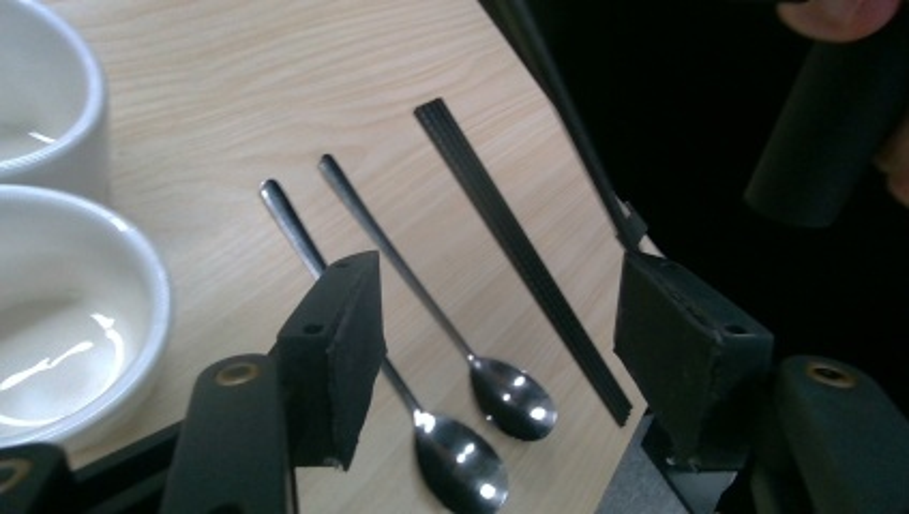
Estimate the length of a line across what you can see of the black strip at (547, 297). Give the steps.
Real size: about 24.0 cm
Edge pixels: (426, 104), (625, 422)
Apparent size = sqrt((625 - 426)^2 + (422 - 104)^2) = 375 px
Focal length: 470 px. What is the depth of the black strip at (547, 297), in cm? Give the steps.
Depth = focal length * real size / apparent size = 470 * 24.0 / 375 = 30.1 cm
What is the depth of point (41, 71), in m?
0.14
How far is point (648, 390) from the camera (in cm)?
9.2
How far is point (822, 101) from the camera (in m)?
0.12
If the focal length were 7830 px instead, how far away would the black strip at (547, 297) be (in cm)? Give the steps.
Depth = focal length * real size / apparent size = 7830 * 24.0 / 375 = 501.1 cm
